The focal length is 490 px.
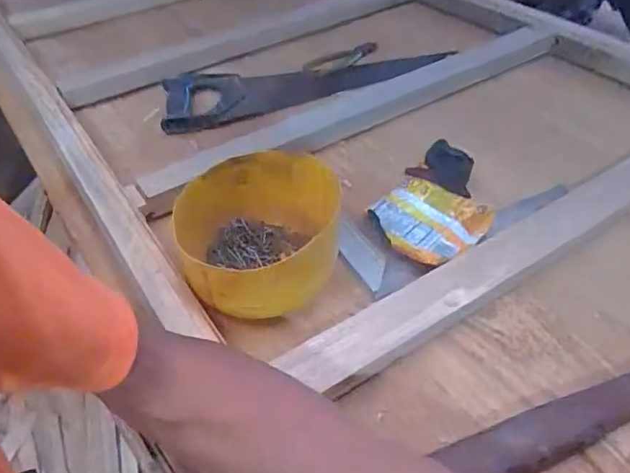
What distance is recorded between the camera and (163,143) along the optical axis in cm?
67.6

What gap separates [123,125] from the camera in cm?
70.9

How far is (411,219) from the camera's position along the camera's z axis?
55.6cm

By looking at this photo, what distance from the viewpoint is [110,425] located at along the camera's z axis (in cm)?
146.0

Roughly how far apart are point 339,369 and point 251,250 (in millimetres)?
177

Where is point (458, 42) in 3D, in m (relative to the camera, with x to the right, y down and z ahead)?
(0.252, -0.346, 0.908)

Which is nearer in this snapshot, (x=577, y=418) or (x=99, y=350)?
(x=99, y=350)

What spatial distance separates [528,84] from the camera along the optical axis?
0.753 m

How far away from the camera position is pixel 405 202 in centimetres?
56.6

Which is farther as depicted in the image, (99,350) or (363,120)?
(363,120)

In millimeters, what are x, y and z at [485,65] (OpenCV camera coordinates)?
(251, -256, 766)

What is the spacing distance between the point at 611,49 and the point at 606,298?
49.9cm

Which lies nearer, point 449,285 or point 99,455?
point 449,285

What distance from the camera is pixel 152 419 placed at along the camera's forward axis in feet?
1.031

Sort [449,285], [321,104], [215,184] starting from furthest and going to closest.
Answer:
[321,104], [215,184], [449,285]

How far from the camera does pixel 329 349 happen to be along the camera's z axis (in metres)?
0.424

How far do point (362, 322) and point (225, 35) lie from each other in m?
0.598

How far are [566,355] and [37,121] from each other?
2.411 feet

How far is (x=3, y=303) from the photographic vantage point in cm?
22.7

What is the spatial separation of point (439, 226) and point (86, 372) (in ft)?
1.319

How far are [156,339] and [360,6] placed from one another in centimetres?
84.2

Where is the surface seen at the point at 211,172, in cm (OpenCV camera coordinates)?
(-11.2, -6.9, 51.7)

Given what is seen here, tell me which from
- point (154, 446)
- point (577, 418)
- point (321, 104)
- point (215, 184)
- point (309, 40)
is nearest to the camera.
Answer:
point (577, 418)
